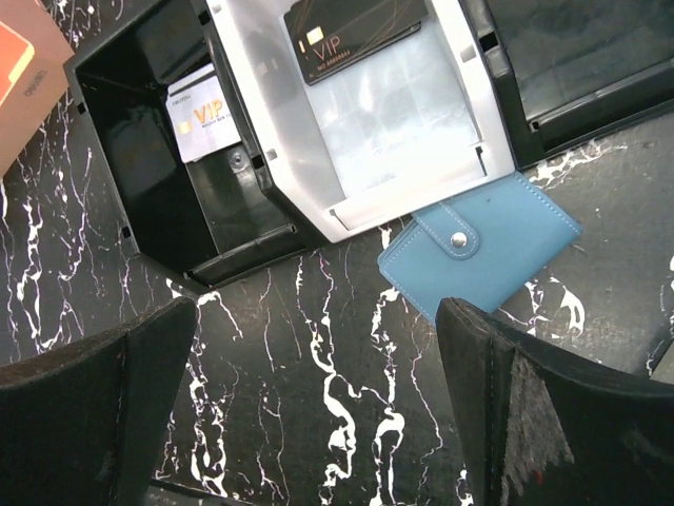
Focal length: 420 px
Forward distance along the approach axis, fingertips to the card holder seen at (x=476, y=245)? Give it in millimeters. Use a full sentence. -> Only counting the approach direction, the card holder seen at (x=476, y=245) is forward of the fingertip plane by 82 millimeters.
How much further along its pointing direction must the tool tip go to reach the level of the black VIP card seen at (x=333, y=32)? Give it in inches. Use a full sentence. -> The black VIP card seen at (x=333, y=32) lies ahead of the gripper tips, along the gripper axis, by 8.4 inches.
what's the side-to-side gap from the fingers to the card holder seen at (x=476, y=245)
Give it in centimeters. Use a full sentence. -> The lateral offset of the card holder seen at (x=476, y=245) from the gripper fingertips is 9.4 centimeters to the right.
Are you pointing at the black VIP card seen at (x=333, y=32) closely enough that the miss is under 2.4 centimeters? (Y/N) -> Y
